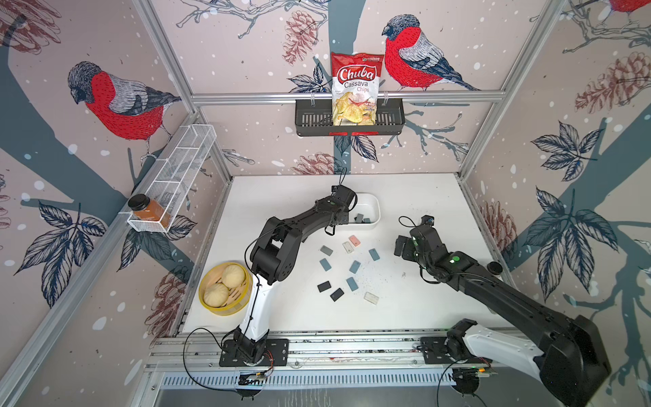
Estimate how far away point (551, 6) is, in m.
0.730
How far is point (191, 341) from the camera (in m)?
0.780
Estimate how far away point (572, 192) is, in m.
0.707
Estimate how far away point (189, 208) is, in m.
0.972
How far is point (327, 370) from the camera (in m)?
0.717
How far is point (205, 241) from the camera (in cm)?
105.9
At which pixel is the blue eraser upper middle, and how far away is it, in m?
(373, 252), 0.958 m
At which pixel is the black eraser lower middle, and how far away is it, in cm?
(327, 285), 87.8 cm
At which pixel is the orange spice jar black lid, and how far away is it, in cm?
(143, 206), 60.1 cm
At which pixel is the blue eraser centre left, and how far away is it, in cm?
(324, 263), 93.7 cm
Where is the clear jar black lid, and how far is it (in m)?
(493, 266), 0.819 m
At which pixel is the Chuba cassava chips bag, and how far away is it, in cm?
(355, 75), 86.6 cm
